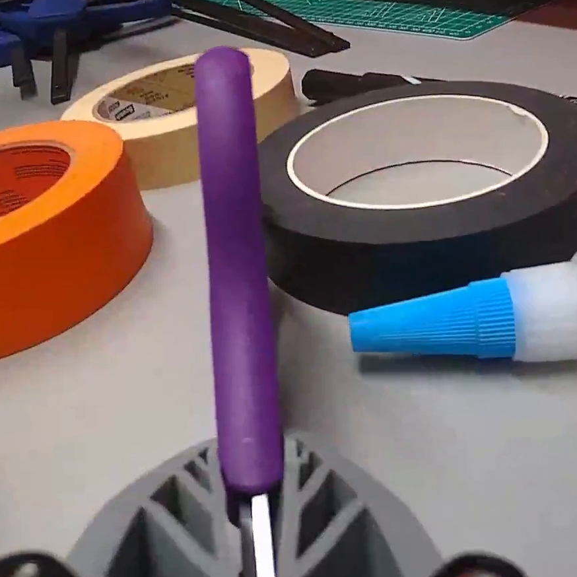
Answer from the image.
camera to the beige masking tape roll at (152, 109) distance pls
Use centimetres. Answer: 34.7 centimeters
